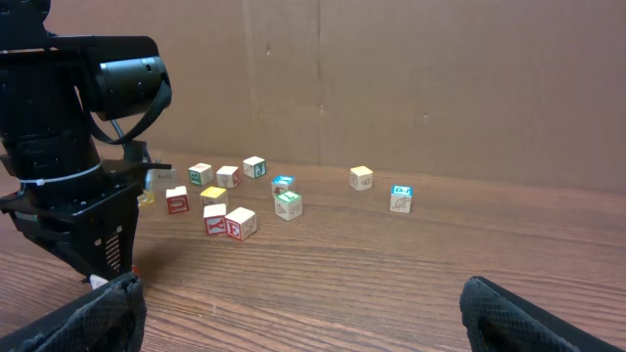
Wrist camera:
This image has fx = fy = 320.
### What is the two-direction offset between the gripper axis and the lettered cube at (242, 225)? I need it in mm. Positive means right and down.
-91, 162

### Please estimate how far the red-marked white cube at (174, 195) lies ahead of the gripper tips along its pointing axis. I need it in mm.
355

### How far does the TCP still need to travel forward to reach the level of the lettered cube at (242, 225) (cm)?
28

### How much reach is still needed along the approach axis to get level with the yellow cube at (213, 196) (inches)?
14

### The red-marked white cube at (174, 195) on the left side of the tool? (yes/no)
yes

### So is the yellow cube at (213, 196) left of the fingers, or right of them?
left

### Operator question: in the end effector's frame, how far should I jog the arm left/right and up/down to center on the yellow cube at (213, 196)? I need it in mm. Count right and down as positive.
-148, 156

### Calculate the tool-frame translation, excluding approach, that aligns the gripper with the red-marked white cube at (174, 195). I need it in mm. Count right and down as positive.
-210, 158

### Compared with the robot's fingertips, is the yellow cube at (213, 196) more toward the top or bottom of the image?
top

